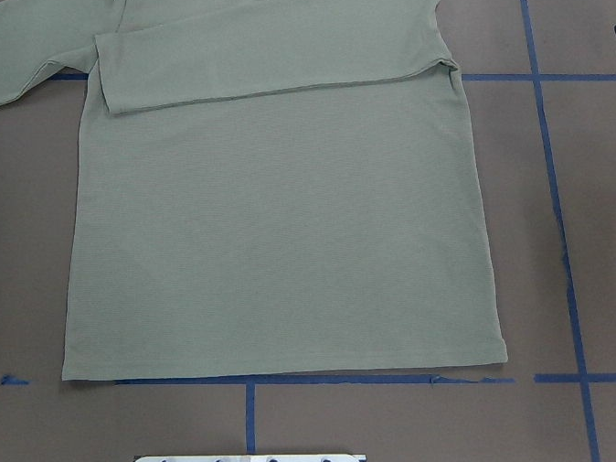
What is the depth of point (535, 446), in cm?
73.5
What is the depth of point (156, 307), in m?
0.79
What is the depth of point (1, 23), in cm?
92.6
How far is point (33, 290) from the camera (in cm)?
79.1
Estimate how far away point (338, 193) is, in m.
0.84
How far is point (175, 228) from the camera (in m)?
0.82
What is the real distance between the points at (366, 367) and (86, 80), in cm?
52.9
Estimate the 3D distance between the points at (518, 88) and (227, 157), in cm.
42.1
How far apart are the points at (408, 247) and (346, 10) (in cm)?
35.5
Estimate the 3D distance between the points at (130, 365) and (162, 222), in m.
0.18
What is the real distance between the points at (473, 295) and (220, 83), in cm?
43.3
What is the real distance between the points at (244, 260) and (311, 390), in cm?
17.3
